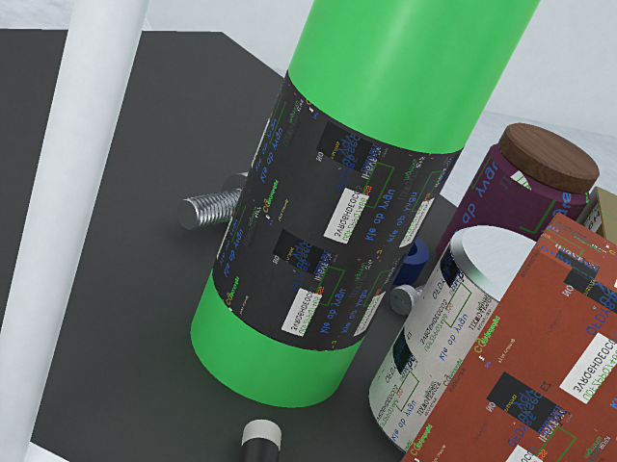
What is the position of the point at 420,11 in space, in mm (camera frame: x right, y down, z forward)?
(42, -83, 308)

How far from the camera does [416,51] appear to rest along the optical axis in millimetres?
315

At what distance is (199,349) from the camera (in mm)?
421

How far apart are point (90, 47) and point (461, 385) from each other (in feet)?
0.536

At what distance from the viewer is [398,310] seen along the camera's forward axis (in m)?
0.521

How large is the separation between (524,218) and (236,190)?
0.624 feet

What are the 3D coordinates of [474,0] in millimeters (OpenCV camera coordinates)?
(62, -86, 305)

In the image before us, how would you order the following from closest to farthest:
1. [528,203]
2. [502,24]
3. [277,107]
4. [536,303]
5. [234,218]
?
1. [536,303]
2. [502,24]
3. [277,107]
4. [234,218]
5. [528,203]

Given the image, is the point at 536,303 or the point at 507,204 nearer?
the point at 536,303

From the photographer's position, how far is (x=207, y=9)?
2.936 m

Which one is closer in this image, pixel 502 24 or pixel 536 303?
pixel 536 303

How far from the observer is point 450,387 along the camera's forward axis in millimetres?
283

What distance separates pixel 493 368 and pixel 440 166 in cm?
11.0

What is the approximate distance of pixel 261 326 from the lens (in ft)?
1.278

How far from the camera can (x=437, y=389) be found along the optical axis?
1.289ft

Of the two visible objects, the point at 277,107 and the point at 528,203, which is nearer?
the point at 277,107

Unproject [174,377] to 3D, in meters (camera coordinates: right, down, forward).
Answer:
(-0.066, 0.073, 0.404)

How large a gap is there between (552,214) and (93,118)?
1.231ft

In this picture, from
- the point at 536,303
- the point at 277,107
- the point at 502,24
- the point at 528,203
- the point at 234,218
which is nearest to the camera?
the point at 536,303

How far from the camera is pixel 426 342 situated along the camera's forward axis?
394mm

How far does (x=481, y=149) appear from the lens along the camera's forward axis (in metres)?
3.263

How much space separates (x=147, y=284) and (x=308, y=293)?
12.1cm

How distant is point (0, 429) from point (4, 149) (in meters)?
0.265
